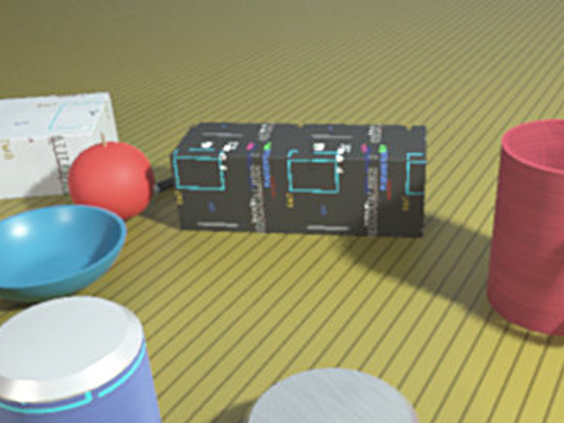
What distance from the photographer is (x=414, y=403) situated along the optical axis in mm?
385

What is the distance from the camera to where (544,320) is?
0.426 metres

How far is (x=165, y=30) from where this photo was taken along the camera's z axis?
1.142 metres

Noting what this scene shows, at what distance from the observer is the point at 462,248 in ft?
1.718

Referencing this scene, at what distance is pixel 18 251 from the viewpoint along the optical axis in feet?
1.768

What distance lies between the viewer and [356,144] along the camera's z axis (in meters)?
0.539

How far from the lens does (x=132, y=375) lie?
0.235 m

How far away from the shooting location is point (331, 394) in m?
0.347

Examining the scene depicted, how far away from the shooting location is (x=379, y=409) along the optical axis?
13.19 inches
